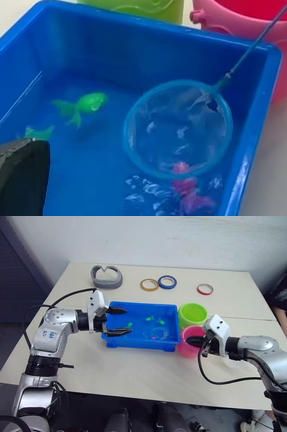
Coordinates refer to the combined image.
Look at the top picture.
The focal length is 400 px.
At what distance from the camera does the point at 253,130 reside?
0.203 metres

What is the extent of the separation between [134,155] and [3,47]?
111 mm

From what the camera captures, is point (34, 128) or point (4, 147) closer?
point (4, 147)

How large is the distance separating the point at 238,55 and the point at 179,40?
0.041 meters

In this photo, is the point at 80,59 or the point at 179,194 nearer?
the point at 179,194

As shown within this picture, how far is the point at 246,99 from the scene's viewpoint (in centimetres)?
26.2

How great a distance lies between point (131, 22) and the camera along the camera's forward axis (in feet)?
0.919

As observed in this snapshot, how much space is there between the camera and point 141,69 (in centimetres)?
29.3

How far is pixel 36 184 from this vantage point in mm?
87

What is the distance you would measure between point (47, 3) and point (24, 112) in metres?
0.080

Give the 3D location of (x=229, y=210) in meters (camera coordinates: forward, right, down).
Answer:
(0.173, 0.038, 0.045)

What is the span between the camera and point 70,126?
0.295 m

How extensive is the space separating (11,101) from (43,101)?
0.097ft

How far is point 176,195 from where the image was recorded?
0.783 ft

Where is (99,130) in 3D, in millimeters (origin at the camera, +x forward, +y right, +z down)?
(288, -31, 16)

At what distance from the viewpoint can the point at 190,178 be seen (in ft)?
0.795
